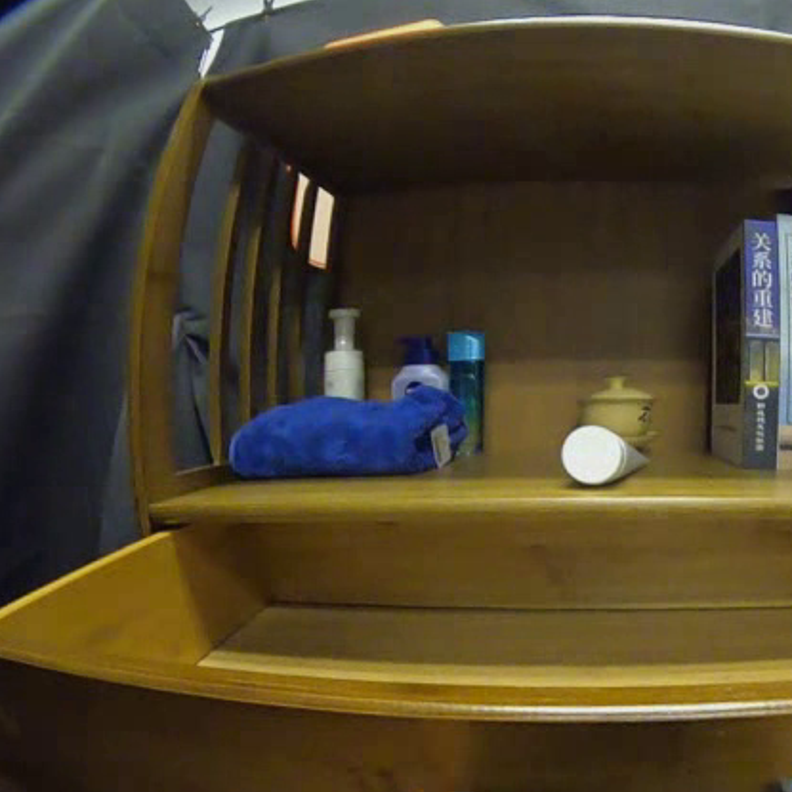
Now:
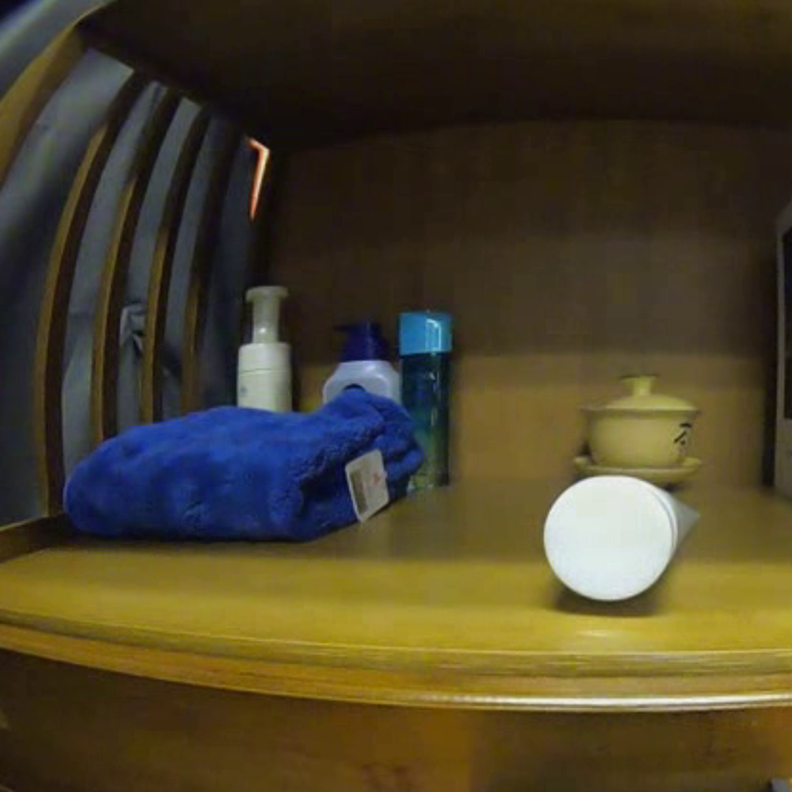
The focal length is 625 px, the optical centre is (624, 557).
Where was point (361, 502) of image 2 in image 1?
[438, 456]
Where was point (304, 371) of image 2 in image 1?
[373, 371]
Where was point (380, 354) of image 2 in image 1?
[433, 360]
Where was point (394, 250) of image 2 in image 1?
[437, 282]
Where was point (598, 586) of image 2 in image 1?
[586, 476]
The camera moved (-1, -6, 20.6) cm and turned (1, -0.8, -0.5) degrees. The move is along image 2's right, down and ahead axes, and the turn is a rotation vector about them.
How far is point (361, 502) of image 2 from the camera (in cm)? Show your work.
Same point in image 1: (438, 456)
Lens distortion: too large to triangulate
Depth by eye ≈ 32.0 cm
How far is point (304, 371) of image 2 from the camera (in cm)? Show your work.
Same point in image 1: (373, 371)
Lens distortion: too large to triangulate
Depth by eye ≈ 47.0 cm
